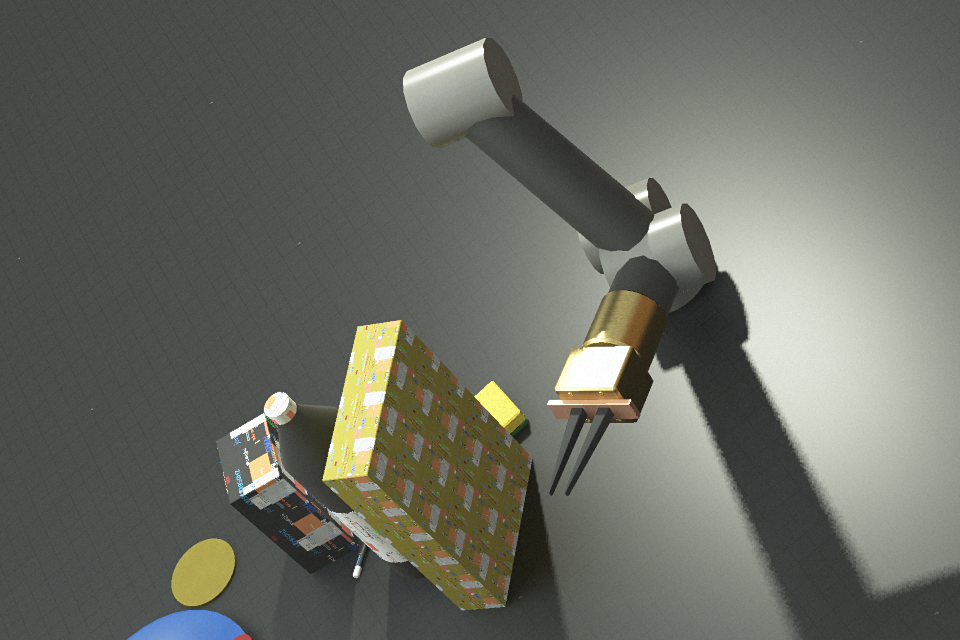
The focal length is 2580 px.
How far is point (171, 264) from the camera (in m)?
3.373
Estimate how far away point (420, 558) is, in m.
2.726
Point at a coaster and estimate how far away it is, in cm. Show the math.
Location: (204, 573)
Edges: (177, 600), (230, 546)
Size in the image = √((230 - 177)² + (600 - 546)²) = 76 px
Physical size ≈ 8.9 cm
Distance from the camera = focal length × physical size / size in the image = 2580 × 8.9 / 76 = 302.1 cm
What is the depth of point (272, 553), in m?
3.005
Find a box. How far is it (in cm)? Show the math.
Location: (279, 498)
Edges: (230, 433), (325, 565)
Size in the image = √((325 - 230)² + (565 - 433)²) = 163 px
Physical size ≈ 19.3 cm
Distance from the camera = focal length × physical size / size in the image = 2580 × 19.3 / 163 = 305.5 cm
